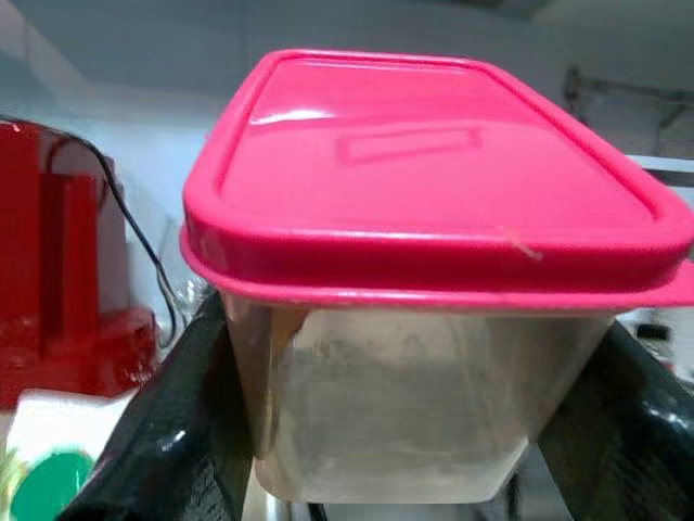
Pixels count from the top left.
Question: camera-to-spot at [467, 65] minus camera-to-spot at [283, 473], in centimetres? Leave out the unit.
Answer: 2.9

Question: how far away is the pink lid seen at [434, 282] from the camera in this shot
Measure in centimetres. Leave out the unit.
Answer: 5.2

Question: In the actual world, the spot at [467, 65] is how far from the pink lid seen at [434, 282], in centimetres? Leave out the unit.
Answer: 8.3

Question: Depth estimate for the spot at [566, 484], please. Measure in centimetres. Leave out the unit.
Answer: 7.2

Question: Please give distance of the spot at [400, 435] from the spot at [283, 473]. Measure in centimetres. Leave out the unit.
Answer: 2.4

